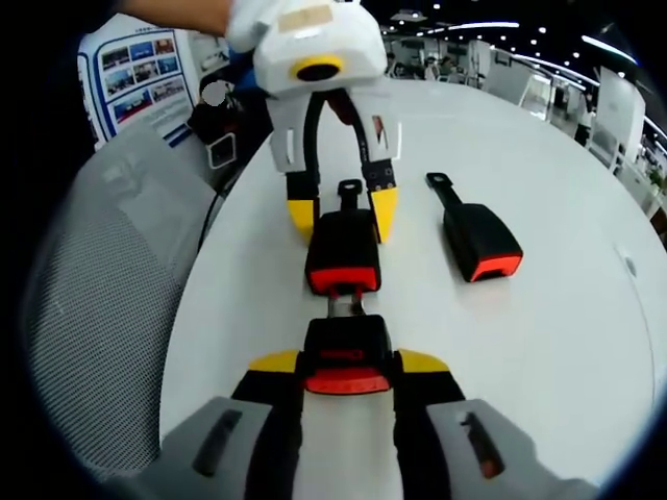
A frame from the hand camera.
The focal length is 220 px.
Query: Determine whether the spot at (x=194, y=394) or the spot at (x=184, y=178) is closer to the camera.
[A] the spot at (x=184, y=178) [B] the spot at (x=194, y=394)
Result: B
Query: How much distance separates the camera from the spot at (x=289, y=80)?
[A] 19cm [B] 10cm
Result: B
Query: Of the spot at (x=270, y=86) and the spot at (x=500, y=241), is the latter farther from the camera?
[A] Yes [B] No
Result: A
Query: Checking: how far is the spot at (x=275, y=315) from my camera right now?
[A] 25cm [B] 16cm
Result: B
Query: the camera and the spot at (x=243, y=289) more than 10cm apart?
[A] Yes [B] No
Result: A
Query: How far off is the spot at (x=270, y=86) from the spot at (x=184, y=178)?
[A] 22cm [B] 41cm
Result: A
